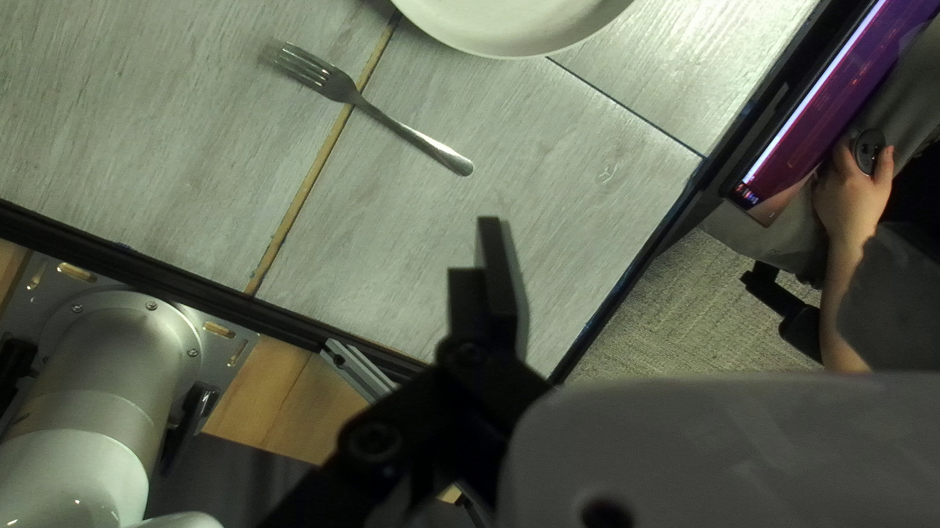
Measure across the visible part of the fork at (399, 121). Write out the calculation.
Physical size ≈ 17.7 cm
Opposite edges: (279, 52), (473, 165)
Apparent size = √((473 − 279)² + (165 − 52)²) = 225 px
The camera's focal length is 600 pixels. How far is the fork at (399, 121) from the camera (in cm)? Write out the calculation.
Distance from the camera = focal length × physical size ÷ apparent size = 600 × 17.7 ÷ 225 = 47.2 cm
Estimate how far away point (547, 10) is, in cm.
46.7
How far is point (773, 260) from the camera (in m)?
0.979
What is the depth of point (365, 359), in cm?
53.6
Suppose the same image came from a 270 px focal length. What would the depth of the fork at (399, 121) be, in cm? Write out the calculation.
Distance from the camera = focal length × physical size ÷ apparent size = 270 × 17.7 ÷ 225 = 21.2 cm
